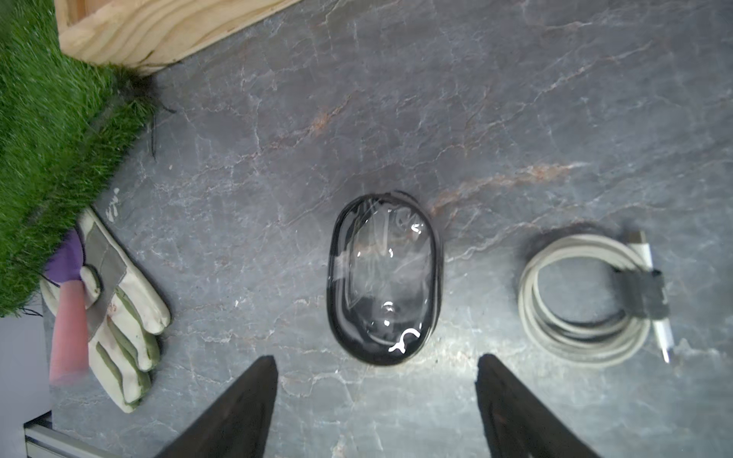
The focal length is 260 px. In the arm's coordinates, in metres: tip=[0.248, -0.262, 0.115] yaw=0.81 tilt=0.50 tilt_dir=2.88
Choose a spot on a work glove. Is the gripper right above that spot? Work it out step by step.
Work glove: at (128, 313)
Going straight down, the gripper lands at: (404, 291)
Error right in the image ≈ -0.295 m
Error up in the image ≈ -0.042 m
Image right, in the arm's axes = (cos(yaw), sin(yaw)) = (cos(0.81), sin(0.81)) = (0.689, 0.724)
Image up, in the arm's axes = (-sin(yaw), cos(yaw)) = (-0.724, 0.689)
Move = error right × image right + error up × image up = -0.295 × (0.689, 0.724) + (-0.042) × (-0.724, 0.689) = (-0.173, -0.243) m
Target = tip + move = (0.248, -0.262) + (-0.173, -0.243) = (0.075, -0.505) m
Distance to move = √((-0.173)² + (-0.243)²) = 0.298 m
Lined up (within 0.02 m)? 0.298 ≥ 0.02, so no
